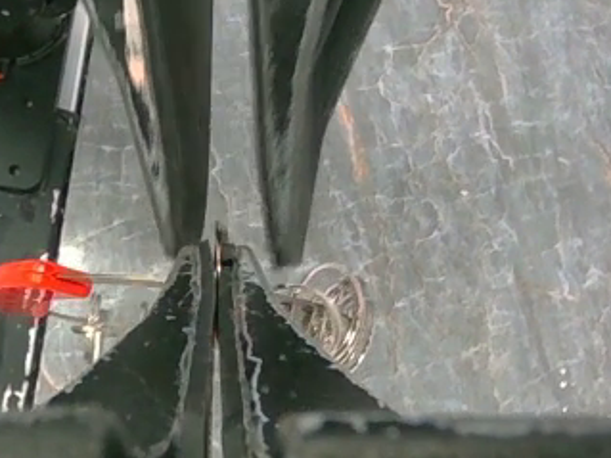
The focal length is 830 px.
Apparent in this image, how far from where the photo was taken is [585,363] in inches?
19.58

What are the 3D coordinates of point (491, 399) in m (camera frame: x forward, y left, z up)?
(0.478, -0.101, -0.093)

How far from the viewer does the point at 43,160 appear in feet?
1.422

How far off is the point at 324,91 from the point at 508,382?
0.369 m

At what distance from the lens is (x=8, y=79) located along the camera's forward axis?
43.7 cm

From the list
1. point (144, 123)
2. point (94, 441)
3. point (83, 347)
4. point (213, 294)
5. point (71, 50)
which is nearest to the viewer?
point (94, 441)

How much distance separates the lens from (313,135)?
0.146 metres

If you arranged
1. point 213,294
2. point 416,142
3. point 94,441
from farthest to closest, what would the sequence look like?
point 416,142, point 213,294, point 94,441

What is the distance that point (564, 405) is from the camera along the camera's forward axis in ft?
1.600

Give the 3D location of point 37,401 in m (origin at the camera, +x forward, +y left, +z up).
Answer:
(0.414, 0.136, -0.087)

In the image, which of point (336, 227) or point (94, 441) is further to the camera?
point (336, 227)

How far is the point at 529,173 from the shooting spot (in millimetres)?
519

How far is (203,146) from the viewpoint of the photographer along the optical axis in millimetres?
168

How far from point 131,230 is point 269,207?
310 millimetres

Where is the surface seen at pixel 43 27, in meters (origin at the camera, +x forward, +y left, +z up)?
(0.417, 0.138, 0.106)

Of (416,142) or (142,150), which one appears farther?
(416,142)

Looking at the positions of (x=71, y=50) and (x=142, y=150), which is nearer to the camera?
(x=142, y=150)

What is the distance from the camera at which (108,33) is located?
13.3 cm

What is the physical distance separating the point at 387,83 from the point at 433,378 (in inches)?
6.94

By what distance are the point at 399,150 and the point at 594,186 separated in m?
0.127

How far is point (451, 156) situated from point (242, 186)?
0.131 meters

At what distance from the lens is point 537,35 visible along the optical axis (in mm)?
546

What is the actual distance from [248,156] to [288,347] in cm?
38.2
